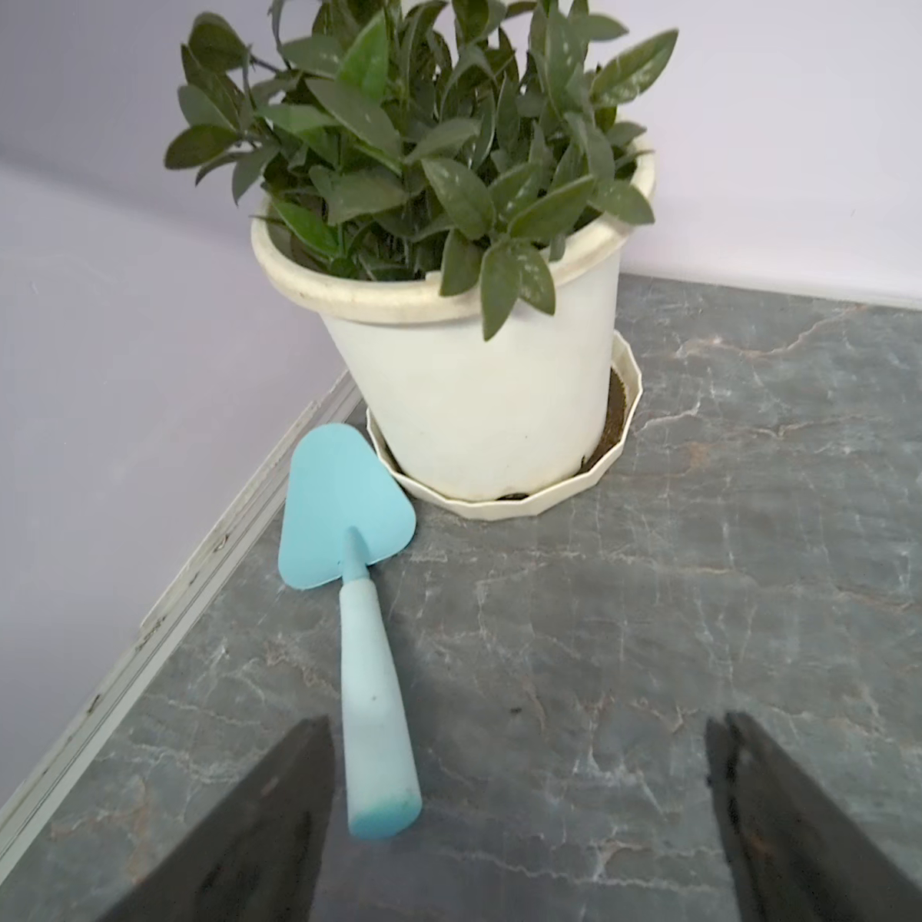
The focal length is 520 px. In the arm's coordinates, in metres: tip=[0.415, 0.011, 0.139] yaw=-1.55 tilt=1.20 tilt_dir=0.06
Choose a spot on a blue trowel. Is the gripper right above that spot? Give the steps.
Blue trowel: pixel (364, 638)
Where the gripper would land: (548, 848)
Gap right in the image ≈ -0.078 m
Gap up in the image ≈ 0.071 m
Image right, in the arm's axes = (cos(yaw), sin(yaw)) = (cos(-1.55), sin(-1.55)) = (0.021, -1.000)
Image up, in the arm's axes = (-sin(yaw), cos(yaw)) = (1.000, 0.021)
Move = gap right · image right + gap up · image up = -0.078 · (0.021, -1.000) + 0.071 · (1.000, 0.021) = (0.069, 0.079) m
Goal = tip + move = (0.415, 0.011) + (0.069, 0.079) = (0.484, 0.090) m
Length of the move = √(0.069² + 0.079²) = 0.105 m
Lined up (within 0.02 m)? 0.105 ≥ 0.02, so no
